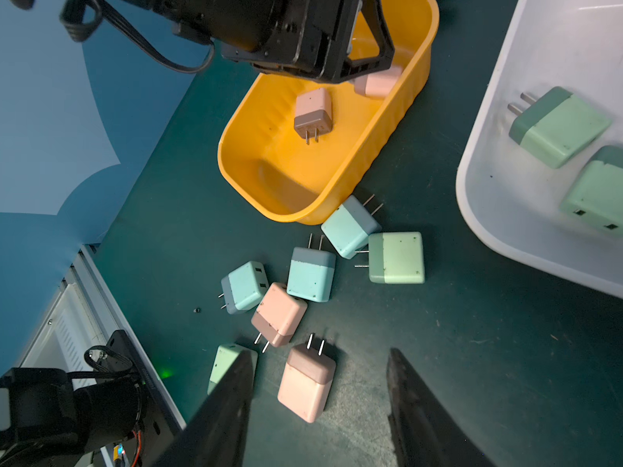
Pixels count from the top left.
**What vertical correction in the tool frame aligns the tool tip with the green plug at <559, 125>? Use millimeters.**
60 mm up

**Forward gap along the gripper's pointing direction between gripper tips and the green plug at <559, 125>? Use millimeters.**
About 150 mm

**left/right distance from the fingertips to the green plug at <559, 125>
Use millimeters.**
182 mm to the right

